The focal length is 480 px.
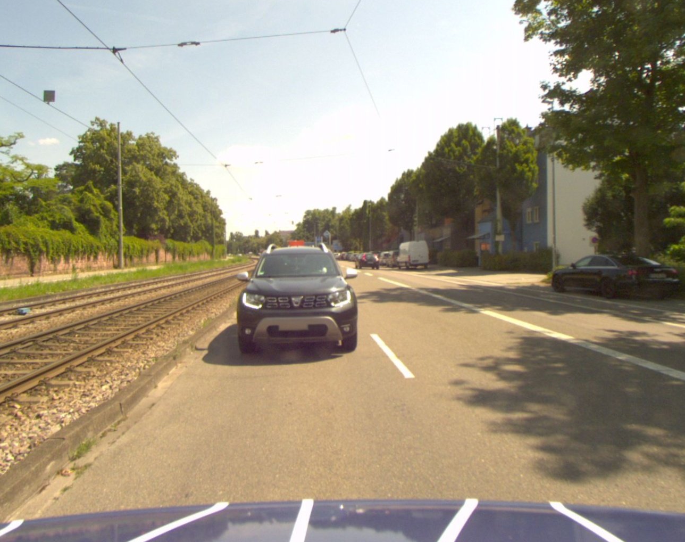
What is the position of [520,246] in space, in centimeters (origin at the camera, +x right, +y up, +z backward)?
(1445, 203, -4094)

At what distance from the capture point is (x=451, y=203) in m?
45.1

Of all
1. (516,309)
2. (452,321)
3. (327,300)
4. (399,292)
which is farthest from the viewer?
(399,292)

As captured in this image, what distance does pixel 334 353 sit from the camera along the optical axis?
7839 millimetres

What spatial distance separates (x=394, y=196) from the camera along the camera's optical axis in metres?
67.4

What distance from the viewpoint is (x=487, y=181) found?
1455 inches

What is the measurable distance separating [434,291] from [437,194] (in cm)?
2820

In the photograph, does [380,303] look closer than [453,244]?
Yes

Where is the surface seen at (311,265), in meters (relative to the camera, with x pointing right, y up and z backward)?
(-0.57, 0.10, -8.56)

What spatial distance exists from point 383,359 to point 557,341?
3259mm

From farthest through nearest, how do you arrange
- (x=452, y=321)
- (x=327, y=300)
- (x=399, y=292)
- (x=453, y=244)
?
1. (x=453, y=244)
2. (x=399, y=292)
3. (x=452, y=321)
4. (x=327, y=300)

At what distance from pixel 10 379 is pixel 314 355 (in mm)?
4281

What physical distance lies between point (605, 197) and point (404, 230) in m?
55.0

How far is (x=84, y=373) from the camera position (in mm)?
6670

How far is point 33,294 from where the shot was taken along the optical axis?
14.9 m

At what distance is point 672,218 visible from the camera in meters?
23.6

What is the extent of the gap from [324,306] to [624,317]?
9.04m

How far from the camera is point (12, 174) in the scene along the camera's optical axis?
4129cm

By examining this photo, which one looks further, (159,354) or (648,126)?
(648,126)

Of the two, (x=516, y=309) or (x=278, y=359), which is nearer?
(x=278, y=359)

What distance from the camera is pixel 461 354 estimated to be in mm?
7699

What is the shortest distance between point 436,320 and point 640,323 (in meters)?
4.52

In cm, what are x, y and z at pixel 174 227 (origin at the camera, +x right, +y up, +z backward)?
(-2311, 604, -6425)
